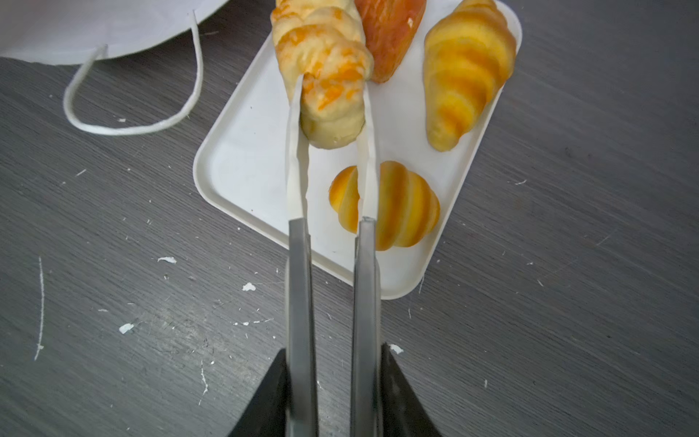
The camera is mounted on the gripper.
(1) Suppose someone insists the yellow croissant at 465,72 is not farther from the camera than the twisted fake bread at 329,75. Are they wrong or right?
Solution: wrong
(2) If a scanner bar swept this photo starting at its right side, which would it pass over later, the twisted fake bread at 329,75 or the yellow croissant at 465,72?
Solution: the twisted fake bread
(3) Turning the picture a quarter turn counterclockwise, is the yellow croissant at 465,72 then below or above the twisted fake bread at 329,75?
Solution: above
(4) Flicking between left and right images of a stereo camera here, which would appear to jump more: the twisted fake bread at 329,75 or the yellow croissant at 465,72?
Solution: the twisted fake bread
